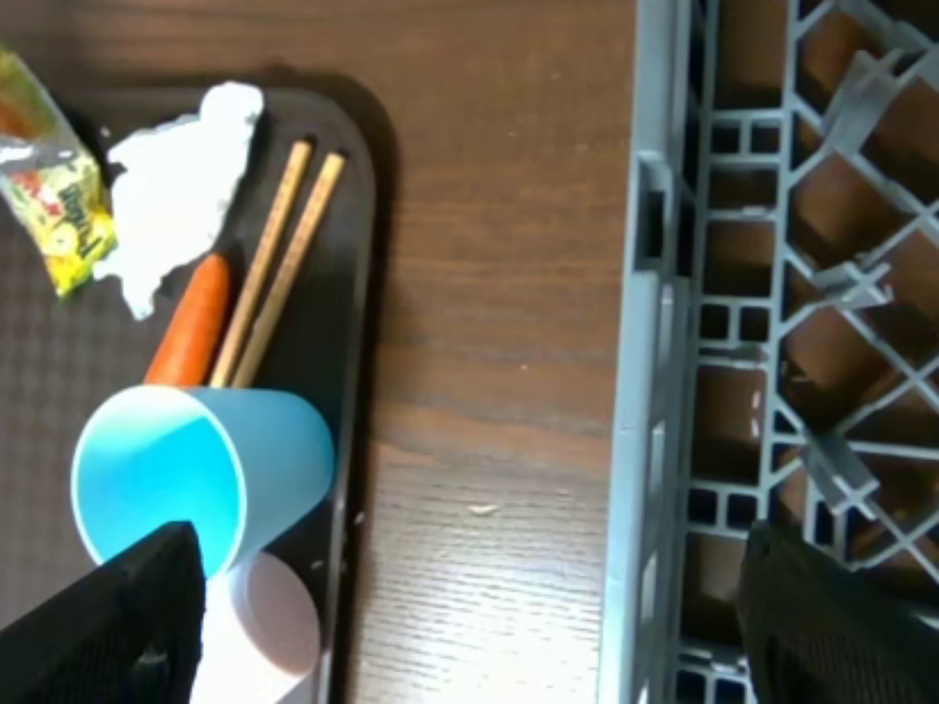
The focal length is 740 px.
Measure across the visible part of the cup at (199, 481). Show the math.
Real size ≈ 9.7 cm
Edge pixels: (71, 476), (327, 487)
Size in pixels = √((327 - 71)² + (487 - 476)²) = 256 px
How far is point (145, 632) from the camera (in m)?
0.079
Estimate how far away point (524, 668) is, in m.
0.305
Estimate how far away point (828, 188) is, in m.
0.263
